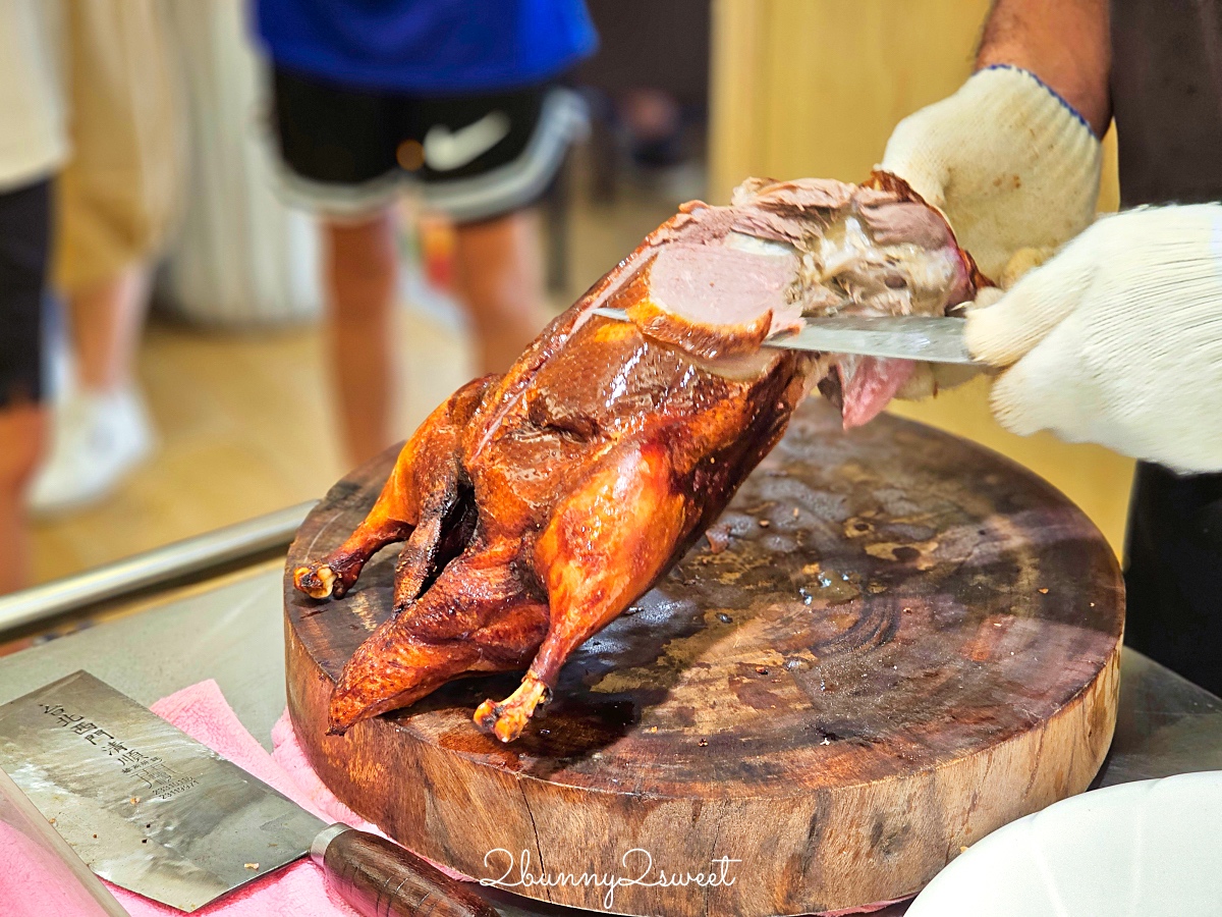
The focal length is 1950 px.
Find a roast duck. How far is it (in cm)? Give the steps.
Pixel: (625, 436)
Edge pixels: (332, 696), (909, 192)
Apparent span = √((909 - 332)² + (696 - 192)²) = 766 px
Actual span ≈ 41.7 cm
Depth = focal length · actual span / apparent span = 1950 · 41.7 / 766 = 106.2 cm
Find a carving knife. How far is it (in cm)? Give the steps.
Pixel: (873, 336)
Edge pixels: (594, 311), (964, 343)
Apparent span = √((964 - 594)² + (343 - 311)²) = 371 px
Actual span ≈ 19.8 cm
Depth = focal length · actual span / apparent span = 1950 · 19.8 / 371 = 104.1 cm
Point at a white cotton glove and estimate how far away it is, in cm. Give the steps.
Pixel: (1001, 166)
Edge pixels: (921, 110), (1087, 225)
Apparent span = √((1087 - 921)² + (225 - 110)²) = 202 px
Actual span ≈ 12.4 cm
Depth = focal length · actual span / apparent span = 1950 · 12.4 / 202 = 119.7 cm
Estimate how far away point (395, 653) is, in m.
1.011
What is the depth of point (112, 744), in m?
1.073
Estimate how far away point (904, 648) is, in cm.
105.9
